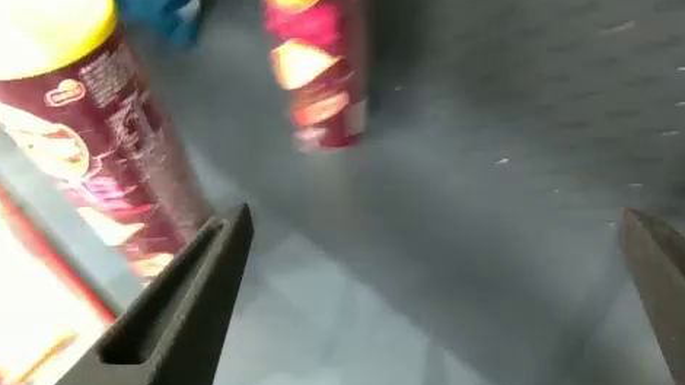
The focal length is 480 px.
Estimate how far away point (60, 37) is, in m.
0.190
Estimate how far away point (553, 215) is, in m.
0.404
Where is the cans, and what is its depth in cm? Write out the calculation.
Location: (79, 105)
Edge pixels: (26, 153), (135, 51)
Size in the image = sqrt((135 - 26)^2 + (153 - 51)^2) = 149 px
Physical size ≈ 6.8 cm
Distance from the camera = focal length * physical size / size in the image = 480 * 6.8 / 149 = 21.9 cm
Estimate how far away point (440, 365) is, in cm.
33.6
